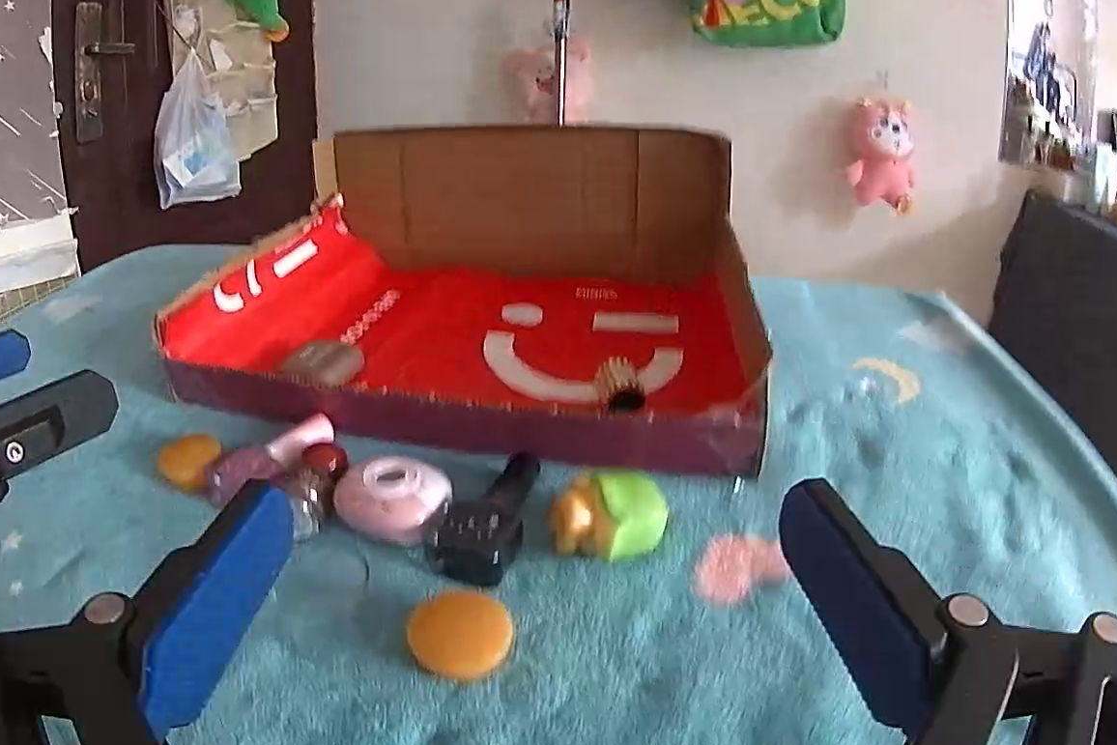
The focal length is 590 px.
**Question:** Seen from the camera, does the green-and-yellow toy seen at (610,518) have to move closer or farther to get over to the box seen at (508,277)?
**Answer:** farther

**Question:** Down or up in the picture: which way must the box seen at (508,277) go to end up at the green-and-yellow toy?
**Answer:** down

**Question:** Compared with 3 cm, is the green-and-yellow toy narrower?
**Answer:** no

